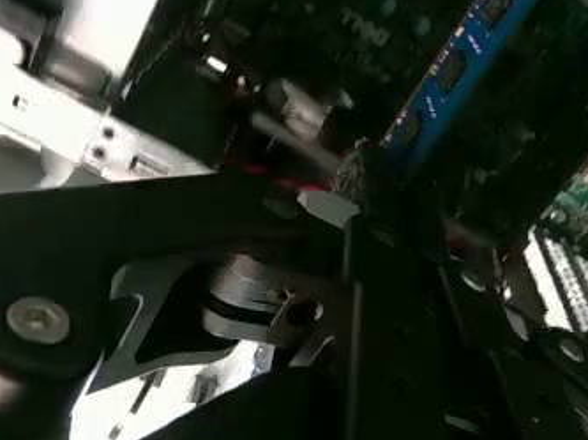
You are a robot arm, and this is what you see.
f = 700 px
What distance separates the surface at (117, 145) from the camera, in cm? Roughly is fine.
About 21 cm.
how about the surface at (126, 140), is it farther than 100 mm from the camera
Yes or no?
Yes.
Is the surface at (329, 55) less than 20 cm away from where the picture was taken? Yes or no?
No.
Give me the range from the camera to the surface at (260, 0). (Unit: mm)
About 341 mm.
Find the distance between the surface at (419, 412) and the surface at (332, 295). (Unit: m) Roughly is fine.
About 0.03 m.
